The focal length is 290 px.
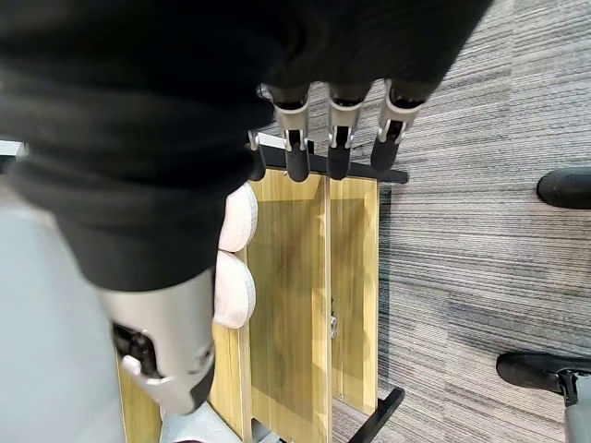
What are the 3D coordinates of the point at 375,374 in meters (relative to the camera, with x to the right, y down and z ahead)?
(0.203, 0.305, 0.646)

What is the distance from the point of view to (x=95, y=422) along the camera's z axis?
0.44 metres

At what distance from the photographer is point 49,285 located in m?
0.39

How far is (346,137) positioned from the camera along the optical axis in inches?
6.06

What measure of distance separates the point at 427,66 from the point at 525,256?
23.89 inches

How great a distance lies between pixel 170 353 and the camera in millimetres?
62

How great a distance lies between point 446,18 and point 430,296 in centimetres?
67.5

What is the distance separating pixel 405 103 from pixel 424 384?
29.02 inches

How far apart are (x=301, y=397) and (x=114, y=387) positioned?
320 millimetres

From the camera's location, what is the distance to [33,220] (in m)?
0.37

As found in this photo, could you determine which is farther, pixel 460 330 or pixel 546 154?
pixel 460 330

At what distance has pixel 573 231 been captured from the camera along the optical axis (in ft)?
1.55

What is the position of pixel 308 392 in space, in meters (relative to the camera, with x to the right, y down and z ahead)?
(0.045, 0.283, 0.527)

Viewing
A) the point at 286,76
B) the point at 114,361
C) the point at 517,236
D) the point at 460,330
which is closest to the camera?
the point at 286,76

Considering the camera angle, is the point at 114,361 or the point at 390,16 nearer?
the point at 390,16

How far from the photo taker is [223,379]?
399 millimetres

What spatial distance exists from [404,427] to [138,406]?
61.2 centimetres

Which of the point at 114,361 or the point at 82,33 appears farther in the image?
the point at 114,361

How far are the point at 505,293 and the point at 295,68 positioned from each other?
648mm

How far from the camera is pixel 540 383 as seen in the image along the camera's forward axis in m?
0.48

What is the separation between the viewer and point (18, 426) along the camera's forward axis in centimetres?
36.9

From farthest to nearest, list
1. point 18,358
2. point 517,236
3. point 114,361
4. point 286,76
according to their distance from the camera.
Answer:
point 517,236 → point 114,361 → point 18,358 → point 286,76

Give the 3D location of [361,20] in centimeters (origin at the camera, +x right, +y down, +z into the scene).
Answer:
(1.5, -4.1, 5.5)
